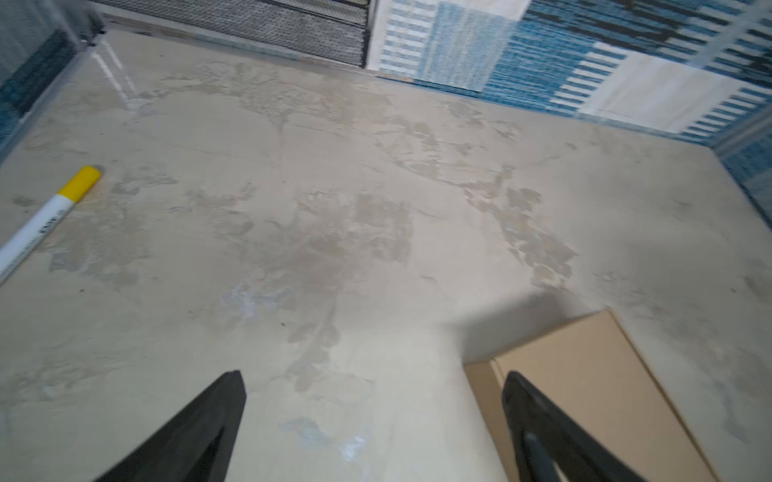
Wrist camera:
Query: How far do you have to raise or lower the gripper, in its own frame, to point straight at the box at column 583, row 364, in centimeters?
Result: down 12.3
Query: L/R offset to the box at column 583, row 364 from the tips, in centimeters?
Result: right 19.3
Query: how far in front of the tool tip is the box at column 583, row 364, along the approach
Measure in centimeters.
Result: 10.7
